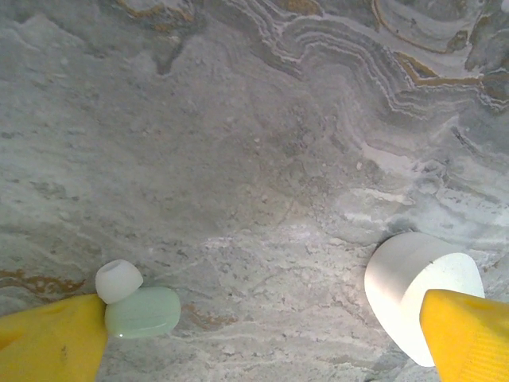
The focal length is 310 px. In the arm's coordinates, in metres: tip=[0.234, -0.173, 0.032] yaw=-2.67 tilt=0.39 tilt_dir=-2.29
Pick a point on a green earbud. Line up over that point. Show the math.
Green earbud: at (141, 311)
Going straight down, the gripper lands at: (242, 273)
Error right in the picture ≈ -0.035 m
Error up in the picture ≈ 0.000 m
Picture right, in the arm's axes = (cos(yaw), sin(yaw)) = (cos(-2.67), sin(-2.67)) = (-0.891, -0.454)
Picture up, in the arm's axes = (-sin(yaw), cos(yaw)) = (0.454, -0.891)
Move = error right * picture right + error up * picture up = -0.035 * (-0.891, -0.454) + 0.000 * (0.454, -0.891) = (0.031, 0.016) m
Goal = tip + move = (0.234, -0.173) + (0.031, 0.016) = (0.265, -0.157) m
Length of the move = sqrt(0.031^2 + 0.016^2) = 0.035 m
Lined up already (within 0.02 m)? 0.035 >= 0.02, so no
